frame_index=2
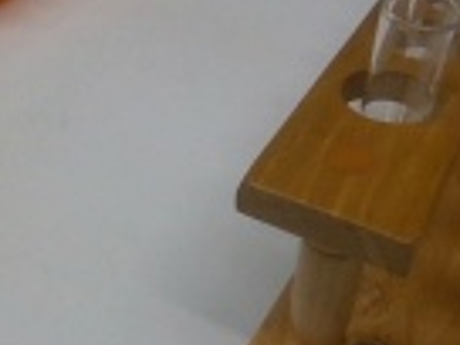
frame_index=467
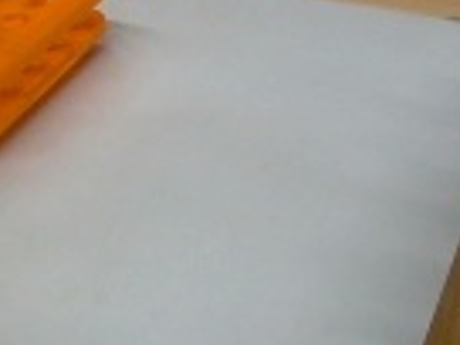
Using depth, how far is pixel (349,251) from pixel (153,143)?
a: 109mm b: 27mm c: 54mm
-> a
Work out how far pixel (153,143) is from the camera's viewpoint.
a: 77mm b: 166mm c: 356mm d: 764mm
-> c
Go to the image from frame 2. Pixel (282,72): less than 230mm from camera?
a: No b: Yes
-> a
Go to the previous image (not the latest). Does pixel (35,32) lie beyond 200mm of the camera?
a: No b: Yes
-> b
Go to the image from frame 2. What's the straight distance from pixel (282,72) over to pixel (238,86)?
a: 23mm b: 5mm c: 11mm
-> a
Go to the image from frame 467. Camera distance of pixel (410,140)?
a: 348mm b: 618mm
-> a
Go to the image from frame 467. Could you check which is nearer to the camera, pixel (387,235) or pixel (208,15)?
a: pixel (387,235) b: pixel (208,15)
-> a
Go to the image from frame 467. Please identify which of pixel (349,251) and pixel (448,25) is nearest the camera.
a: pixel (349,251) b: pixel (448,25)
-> a
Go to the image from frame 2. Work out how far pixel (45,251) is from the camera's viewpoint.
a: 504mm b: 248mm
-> b
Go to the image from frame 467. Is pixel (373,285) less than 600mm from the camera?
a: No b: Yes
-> b
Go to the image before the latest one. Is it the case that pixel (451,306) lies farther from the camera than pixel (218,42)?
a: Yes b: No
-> b
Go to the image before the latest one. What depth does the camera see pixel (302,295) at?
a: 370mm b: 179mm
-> b
